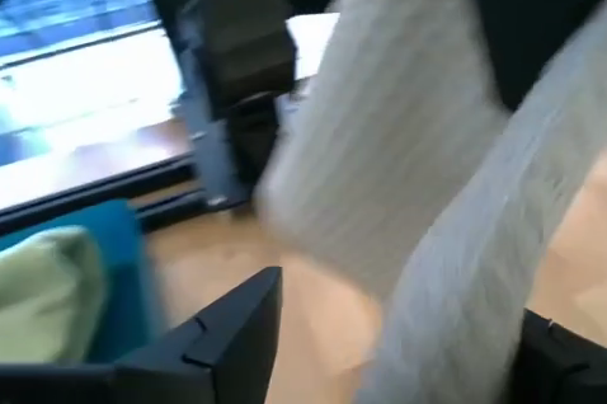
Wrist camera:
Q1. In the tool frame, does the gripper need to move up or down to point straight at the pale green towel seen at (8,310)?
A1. Down

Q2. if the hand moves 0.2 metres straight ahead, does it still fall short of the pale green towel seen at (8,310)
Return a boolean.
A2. False

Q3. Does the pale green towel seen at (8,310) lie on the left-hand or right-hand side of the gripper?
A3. left

